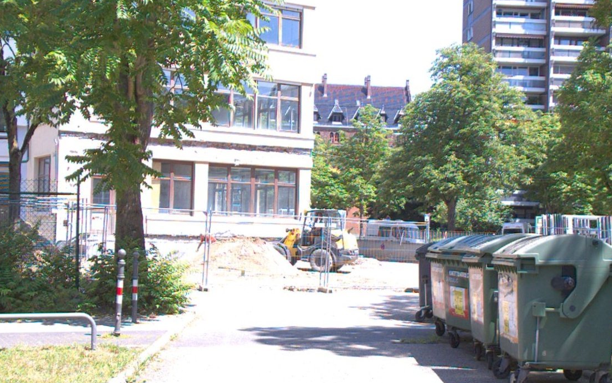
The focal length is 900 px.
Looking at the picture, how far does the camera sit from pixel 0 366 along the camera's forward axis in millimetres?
8582

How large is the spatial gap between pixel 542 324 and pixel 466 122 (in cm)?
4810

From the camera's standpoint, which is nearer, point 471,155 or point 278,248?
point 278,248

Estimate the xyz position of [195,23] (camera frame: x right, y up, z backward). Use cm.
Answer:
(-164, 239, -1339)

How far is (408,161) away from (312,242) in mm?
19470

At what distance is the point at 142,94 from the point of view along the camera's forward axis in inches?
617

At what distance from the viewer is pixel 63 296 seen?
547 inches

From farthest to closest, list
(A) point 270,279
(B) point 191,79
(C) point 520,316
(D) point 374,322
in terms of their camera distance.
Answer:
1. (A) point 270,279
2. (D) point 374,322
3. (B) point 191,79
4. (C) point 520,316

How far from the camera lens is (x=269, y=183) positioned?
4598 cm

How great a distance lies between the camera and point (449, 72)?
5578 cm

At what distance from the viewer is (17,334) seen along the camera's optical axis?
37.9ft

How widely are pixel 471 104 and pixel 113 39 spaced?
147 ft

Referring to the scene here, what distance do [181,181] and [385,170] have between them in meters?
17.3

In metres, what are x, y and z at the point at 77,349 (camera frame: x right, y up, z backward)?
(-2.60, -1.71, -10.12)

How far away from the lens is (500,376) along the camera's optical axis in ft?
30.9

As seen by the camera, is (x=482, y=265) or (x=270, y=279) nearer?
(x=482, y=265)

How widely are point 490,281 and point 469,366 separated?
3.32 feet

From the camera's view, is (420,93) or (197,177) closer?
(197,177)

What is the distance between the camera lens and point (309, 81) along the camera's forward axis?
46977 mm

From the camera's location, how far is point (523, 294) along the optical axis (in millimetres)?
8523

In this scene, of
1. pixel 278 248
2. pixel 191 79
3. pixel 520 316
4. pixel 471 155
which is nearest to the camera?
pixel 520 316

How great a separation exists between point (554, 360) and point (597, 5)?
10059mm

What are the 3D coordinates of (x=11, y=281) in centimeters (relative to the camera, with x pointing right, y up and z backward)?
(-450, -131, -1364)
